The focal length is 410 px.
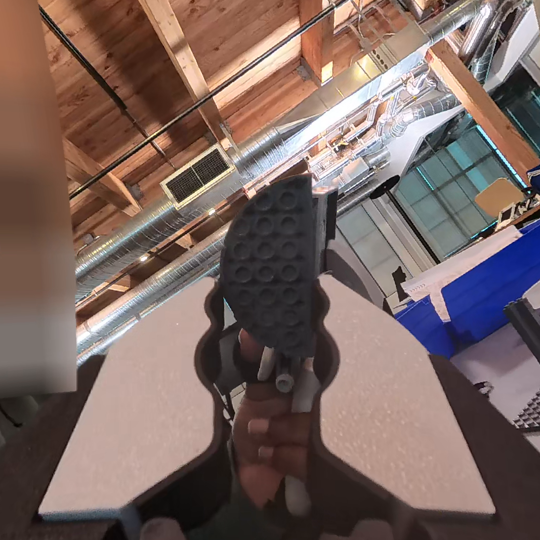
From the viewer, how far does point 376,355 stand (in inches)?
3.63

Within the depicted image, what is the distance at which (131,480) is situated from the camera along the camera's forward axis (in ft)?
0.21

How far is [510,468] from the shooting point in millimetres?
66

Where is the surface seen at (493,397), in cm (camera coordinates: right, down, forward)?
(22.4, 13.1, 40.0)

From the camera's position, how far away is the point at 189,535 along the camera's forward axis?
12.56 inches

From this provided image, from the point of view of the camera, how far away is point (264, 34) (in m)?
3.96

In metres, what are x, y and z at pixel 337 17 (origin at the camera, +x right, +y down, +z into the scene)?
(0.622, -2.285, 4.030)

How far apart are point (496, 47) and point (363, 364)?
5.88m

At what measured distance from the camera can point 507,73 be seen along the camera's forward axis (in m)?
5.01

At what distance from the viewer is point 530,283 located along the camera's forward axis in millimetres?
644

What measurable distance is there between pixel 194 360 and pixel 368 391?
3.8cm

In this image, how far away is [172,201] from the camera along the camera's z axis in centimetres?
393.2

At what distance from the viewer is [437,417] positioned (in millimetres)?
76

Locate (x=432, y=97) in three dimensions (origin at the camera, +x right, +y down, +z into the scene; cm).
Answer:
(191.4, -197.1, 505.0)
